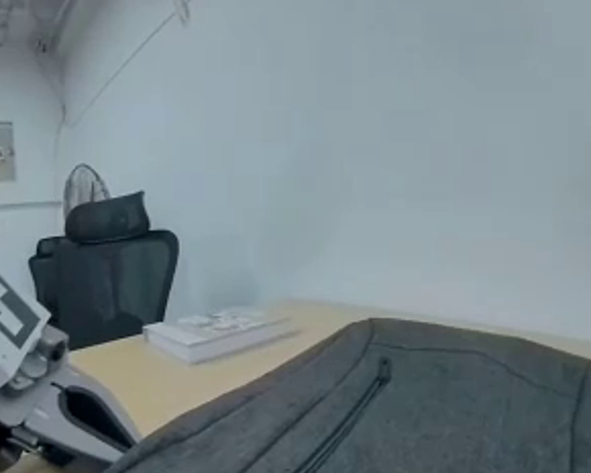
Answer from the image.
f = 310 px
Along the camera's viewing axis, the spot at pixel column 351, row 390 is 27.5 centimetres out.
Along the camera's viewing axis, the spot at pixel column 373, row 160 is 92.9 centimetres out.
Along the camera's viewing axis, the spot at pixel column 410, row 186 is 87.6 centimetres out.
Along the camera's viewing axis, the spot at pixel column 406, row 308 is 88.0 centimetres out.
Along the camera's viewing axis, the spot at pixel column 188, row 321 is 59.3 centimetres out.
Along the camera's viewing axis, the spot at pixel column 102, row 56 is 178.1 centimetres out.
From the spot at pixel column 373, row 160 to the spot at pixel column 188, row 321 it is 66.5 centimetres.
